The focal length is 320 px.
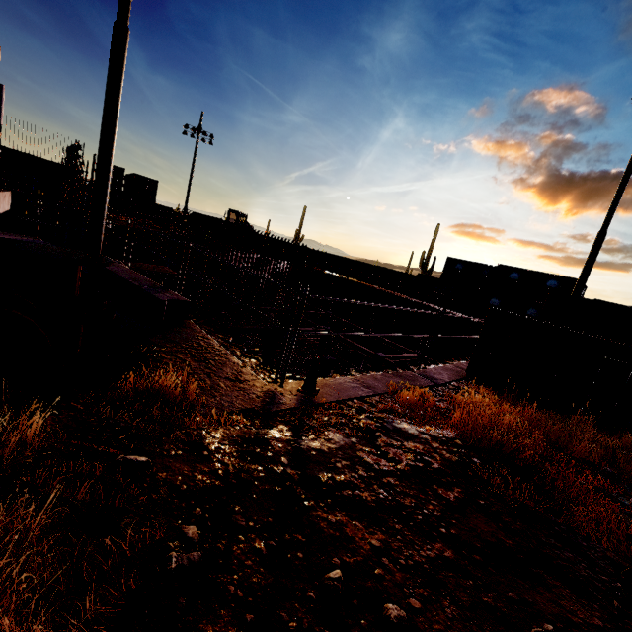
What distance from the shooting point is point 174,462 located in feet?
7.72

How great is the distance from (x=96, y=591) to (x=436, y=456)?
3.10 meters

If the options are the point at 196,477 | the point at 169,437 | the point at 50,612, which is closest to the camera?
the point at 50,612

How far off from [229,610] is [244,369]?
2.99 meters

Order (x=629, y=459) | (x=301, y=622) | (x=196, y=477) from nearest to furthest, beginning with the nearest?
(x=301, y=622) → (x=196, y=477) → (x=629, y=459)

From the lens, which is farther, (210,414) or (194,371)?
(194,371)

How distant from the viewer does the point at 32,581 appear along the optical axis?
139cm

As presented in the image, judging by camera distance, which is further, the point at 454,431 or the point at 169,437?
the point at 454,431

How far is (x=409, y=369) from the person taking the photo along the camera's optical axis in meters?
6.87

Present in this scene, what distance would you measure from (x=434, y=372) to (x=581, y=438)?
2.63m

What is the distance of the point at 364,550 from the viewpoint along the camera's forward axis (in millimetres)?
2141

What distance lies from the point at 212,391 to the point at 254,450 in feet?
3.67

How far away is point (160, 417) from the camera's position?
2885 mm

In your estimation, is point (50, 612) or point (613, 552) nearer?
point (50, 612)

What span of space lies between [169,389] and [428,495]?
8.84 feet

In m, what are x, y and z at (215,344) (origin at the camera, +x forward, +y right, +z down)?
(5.11, -1.62, 0.46)

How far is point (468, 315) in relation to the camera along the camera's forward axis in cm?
2791

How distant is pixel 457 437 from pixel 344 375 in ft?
6.57

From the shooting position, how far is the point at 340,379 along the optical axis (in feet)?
16.5

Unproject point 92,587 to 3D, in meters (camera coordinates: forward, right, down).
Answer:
(1.53, -1.08, 1.31)

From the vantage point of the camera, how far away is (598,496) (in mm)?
3434

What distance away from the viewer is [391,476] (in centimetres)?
298

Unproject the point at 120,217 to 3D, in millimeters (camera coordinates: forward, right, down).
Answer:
(30906, -19075, -9610)
